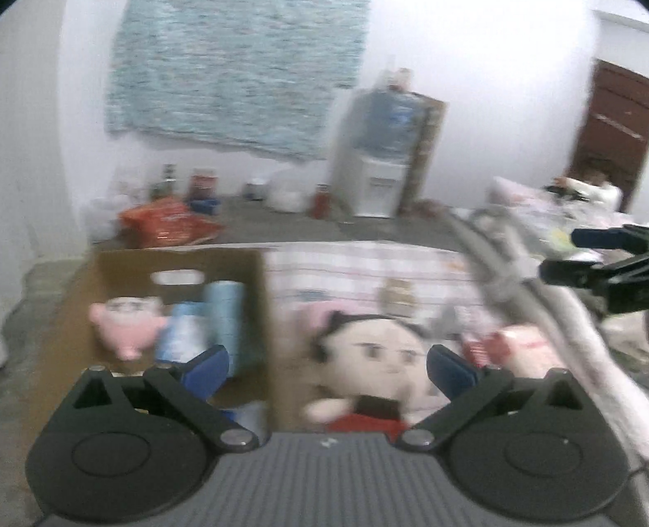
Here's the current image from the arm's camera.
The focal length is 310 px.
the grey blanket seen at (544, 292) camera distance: 51.7cm
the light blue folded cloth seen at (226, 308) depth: 38.4cm
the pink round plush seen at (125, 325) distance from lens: 33.7cm
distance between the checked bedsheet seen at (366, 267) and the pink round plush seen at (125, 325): 46.9cm
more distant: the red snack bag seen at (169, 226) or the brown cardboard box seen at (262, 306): The red snack bag
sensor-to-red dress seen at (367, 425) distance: 28.4cm
